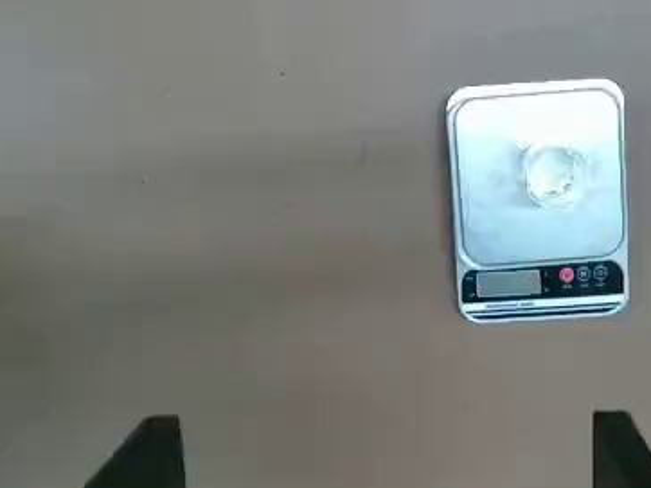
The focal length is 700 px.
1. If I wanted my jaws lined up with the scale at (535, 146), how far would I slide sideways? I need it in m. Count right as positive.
+0.091
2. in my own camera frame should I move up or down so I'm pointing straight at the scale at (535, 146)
up
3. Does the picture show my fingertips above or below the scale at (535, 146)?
below
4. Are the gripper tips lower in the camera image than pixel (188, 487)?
no
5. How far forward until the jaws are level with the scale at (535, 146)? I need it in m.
0.418
